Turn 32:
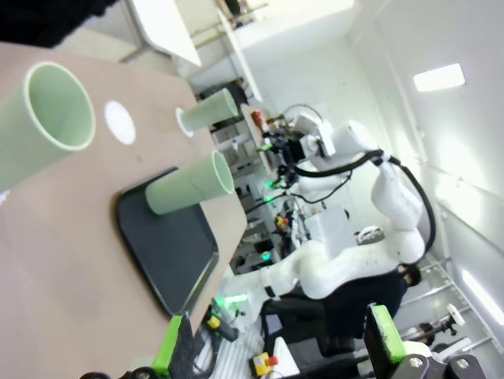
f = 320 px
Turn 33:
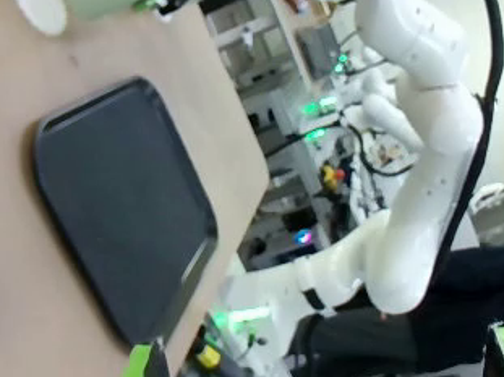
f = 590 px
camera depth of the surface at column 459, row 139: 0.89 m.
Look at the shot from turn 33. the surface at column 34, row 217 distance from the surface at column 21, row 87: 0.14 m.
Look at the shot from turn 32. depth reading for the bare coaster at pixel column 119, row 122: 0.64 m.
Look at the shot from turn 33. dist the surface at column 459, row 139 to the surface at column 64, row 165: 0.61 m.
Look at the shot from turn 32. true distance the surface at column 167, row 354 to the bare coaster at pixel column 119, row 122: 0.63 m.
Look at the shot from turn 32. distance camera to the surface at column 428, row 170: 4.05 m.
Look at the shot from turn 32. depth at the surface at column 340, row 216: 2.97 m.
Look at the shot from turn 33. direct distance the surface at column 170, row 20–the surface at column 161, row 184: 0.39 m.
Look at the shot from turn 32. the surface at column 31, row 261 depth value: 0.33 m.
